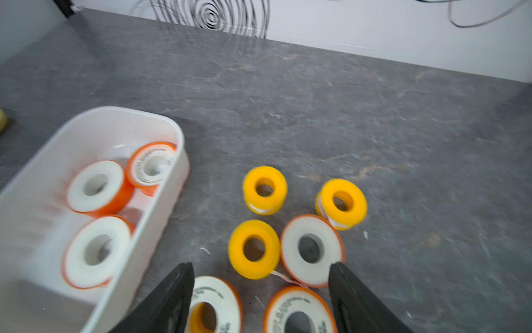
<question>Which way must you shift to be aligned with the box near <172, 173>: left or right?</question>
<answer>Left.</answer>
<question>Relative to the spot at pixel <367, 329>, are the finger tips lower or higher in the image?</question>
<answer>Higher.</answer>
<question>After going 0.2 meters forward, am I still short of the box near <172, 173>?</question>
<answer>No.</answer>
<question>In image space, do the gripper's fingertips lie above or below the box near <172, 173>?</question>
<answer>Below.</answer>
